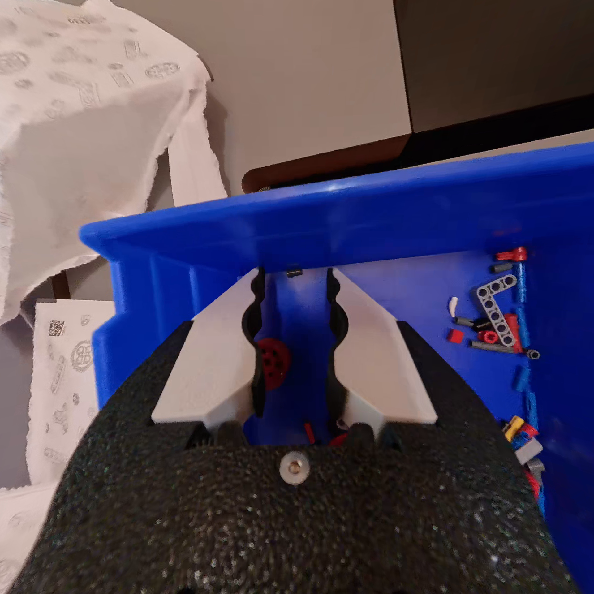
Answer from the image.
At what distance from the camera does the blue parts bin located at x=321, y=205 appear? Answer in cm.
Approx. 7.2 cm
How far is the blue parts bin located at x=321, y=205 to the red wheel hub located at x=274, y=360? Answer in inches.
Approx. 4.7 in
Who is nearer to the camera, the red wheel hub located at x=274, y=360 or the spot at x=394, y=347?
The spot at x=394, y=347
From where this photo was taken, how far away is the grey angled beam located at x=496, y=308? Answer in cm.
Approx. 14.9 cm
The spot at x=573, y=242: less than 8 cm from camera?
No
